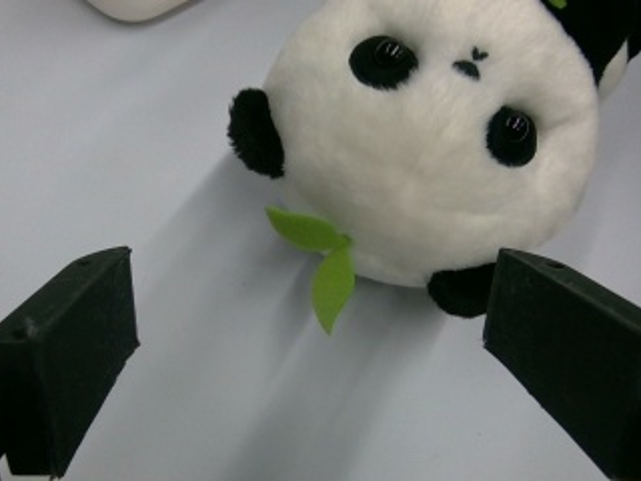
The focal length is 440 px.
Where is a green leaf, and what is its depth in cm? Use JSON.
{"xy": [333, 287], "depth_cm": 16.9}
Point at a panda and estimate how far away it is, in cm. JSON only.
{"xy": [415, 125], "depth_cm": 14.1}
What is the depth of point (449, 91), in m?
0.14
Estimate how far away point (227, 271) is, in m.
0.22
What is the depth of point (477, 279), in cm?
16.9
